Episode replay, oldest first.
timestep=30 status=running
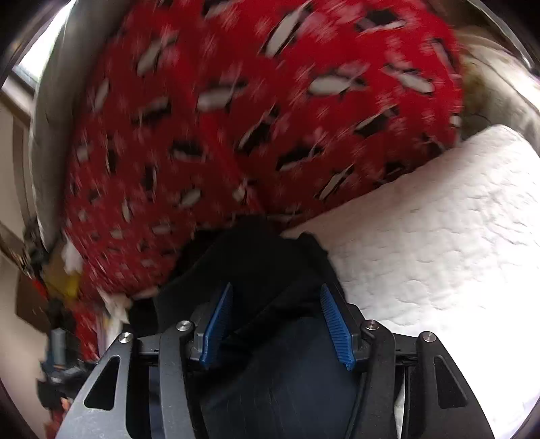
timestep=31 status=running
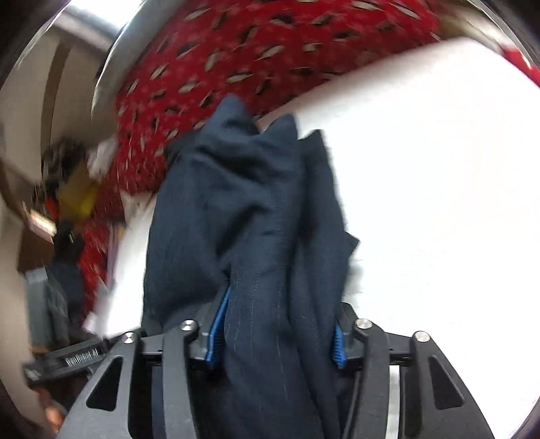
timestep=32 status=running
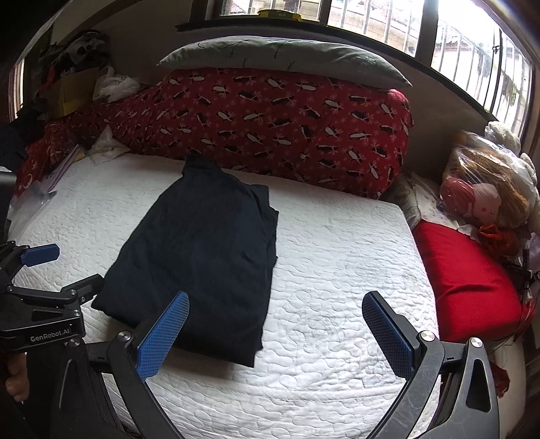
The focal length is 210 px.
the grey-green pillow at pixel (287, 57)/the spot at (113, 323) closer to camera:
the spot at (113, 323)
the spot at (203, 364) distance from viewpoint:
218 millimeters
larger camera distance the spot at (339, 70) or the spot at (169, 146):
the spot at (169, 146)
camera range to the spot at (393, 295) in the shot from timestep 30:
129 millimeters
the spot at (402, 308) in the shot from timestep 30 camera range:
120 millimeters
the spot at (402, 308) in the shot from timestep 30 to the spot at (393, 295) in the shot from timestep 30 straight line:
13 millimeters
